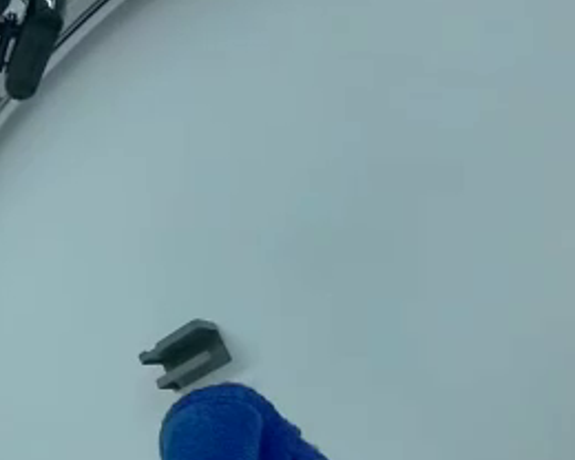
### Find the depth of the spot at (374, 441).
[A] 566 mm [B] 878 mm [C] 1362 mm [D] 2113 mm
[A] 566 mm

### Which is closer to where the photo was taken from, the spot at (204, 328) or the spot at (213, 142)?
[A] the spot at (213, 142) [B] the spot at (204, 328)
[B] the spot at (204, 328)

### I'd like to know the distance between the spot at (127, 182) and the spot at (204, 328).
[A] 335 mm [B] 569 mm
[B] 569 mm

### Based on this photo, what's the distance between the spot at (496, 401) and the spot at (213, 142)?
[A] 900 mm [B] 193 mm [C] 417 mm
[A] 900 mm

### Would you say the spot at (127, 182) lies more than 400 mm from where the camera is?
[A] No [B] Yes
[B] Yes

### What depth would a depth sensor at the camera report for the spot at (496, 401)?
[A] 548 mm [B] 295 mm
[A] 548 mm

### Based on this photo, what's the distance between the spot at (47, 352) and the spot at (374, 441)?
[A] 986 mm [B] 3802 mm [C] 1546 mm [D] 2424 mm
[A] 986 mm

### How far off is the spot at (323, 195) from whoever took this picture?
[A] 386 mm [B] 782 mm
[B] 782 mm

